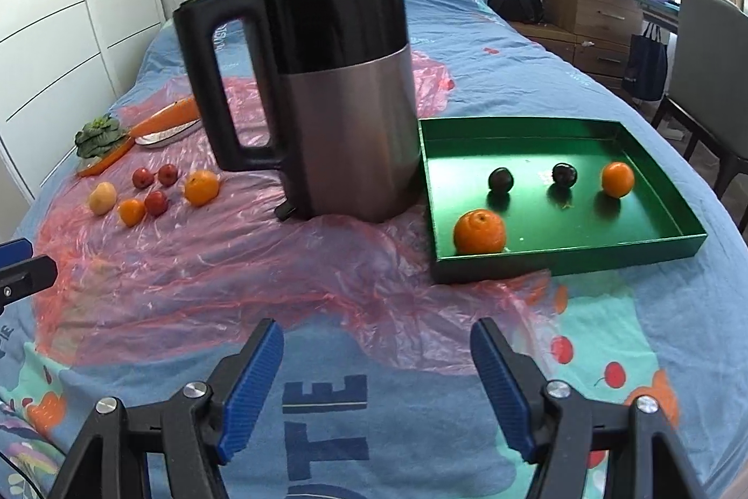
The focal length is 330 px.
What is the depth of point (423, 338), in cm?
21.8
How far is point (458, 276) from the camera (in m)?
0.25
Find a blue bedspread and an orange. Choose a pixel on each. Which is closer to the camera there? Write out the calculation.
Blue bedspread: pixel (426, 471), depth ≈ 16.4 cm
Orange: pixel (480, 230), depth ≈ 24.8 cm
Depths: 16.4 < 24.8
Closer: blue bedspread
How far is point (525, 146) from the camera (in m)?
0.38
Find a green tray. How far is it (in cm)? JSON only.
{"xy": [585, 232], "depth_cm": 27.6}
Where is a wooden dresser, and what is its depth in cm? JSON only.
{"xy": [594, 16], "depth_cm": 113.1}
